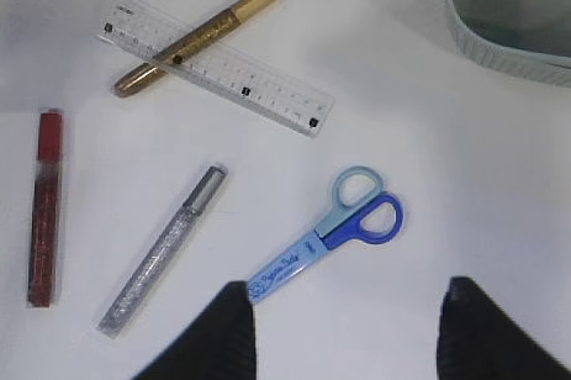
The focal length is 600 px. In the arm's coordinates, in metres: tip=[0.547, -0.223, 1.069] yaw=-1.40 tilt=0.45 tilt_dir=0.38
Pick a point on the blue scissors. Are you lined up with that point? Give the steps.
Blue scissors: pixel (321, 242)
Spot straight below the gripper: (377, 214)
Error right in the image ~ -0.037 m
Error up in the image ~ -0.018 m
Image right, in the arm's axes = (cos(yaw), sin(yaw)) = (cos(-1.40), sin(-1.40)) = (0.170, -0.985)
Image up, in the arm's axes = (-sin(yaw), cos(yaw)) = (0.985, 0.170)
Move = error right * image right + error up * image up = -0.037 * (0.170, -0.985) + (-0.018) * (0.985, 0.170) = (-0.024, 0.033) m
New position = tip + move = (0.547, -0.223) + (-0.024, 0.033) = (0.523, -0.190) m
Distance to move = sqrt((-0.024)**2 + 0.033**2) = 0.041 m
Lined up (within 0.02 m)? 0.041 >= 0.02, so no
